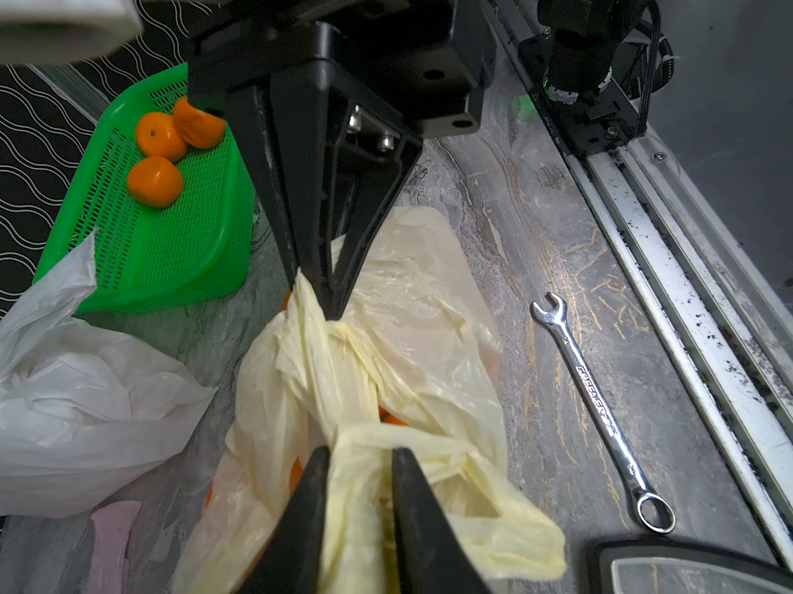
### What is the distance that the fingertips are from the white bag at (42, 413)? Reply in plain English.
0.291 m.

